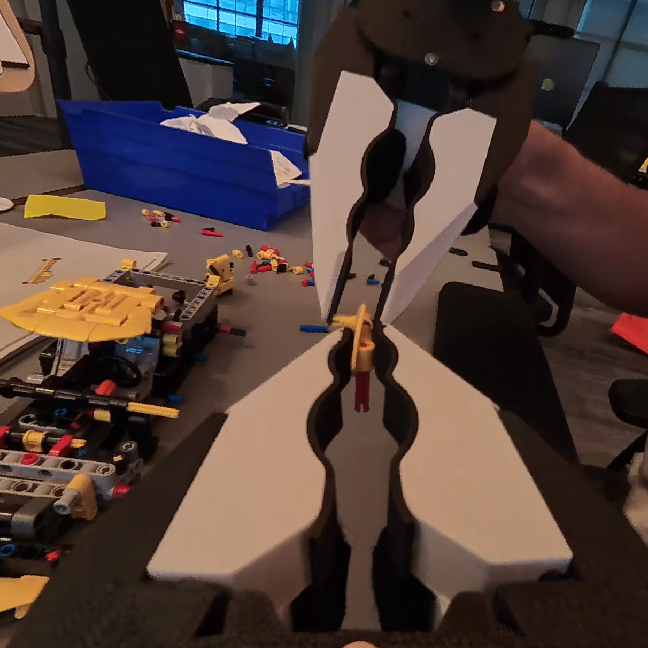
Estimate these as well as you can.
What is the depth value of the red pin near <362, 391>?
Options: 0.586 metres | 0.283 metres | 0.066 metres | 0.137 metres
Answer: 0.137 metres
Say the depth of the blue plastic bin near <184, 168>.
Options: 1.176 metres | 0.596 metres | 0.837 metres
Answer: 0.596 metres
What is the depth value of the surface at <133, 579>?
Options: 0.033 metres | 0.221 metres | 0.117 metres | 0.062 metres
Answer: 0.062 metres
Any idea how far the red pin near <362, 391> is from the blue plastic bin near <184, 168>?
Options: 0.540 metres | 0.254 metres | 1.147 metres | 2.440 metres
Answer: 0.540 metres
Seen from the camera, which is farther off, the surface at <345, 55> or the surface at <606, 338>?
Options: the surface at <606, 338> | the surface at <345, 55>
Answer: the surface at <606, 338>
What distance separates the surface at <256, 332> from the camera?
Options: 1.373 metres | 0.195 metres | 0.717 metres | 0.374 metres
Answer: 0.374 metres
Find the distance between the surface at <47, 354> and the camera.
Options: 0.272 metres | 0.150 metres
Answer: 0.272 metres
